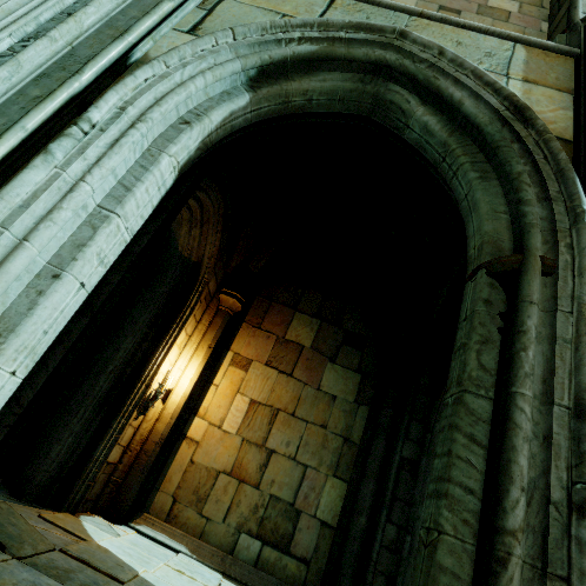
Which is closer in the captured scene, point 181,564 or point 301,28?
point 301,28

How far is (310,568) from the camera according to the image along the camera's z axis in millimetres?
6552

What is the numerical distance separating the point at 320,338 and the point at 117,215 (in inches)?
256

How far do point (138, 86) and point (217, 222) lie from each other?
13.4 feet

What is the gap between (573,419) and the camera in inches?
72.9

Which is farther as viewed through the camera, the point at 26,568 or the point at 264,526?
the point at 264,526

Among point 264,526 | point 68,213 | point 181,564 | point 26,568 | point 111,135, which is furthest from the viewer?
point 264,526

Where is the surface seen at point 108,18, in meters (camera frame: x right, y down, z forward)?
(-1.53, -2.28, 3.04)

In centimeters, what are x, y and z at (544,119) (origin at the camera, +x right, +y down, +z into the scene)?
(202, -140, 308)

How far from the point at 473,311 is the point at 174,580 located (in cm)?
496

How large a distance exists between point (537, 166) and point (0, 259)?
3.54 m

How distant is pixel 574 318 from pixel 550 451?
765 mm

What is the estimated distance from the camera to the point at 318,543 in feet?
22.1

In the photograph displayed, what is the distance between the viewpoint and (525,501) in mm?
1709

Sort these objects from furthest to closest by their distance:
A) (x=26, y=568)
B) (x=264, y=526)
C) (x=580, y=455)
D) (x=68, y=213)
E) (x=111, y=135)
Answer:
(x=264, y=526) > (x=26, y=568) > (x=111, y=135) > (x=68, y=213) > (x=580, y=455)

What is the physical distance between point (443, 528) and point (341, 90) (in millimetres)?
3394

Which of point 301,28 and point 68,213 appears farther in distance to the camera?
point 301,28

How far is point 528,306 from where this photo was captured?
2.17 m

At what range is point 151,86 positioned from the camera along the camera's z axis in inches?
110

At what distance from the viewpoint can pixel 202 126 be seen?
3.04 metres

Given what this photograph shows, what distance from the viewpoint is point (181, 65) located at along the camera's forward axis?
9.70ft

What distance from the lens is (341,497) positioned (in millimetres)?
7112

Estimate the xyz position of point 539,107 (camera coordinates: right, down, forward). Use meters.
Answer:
(2.03, -1.53, 3.15)
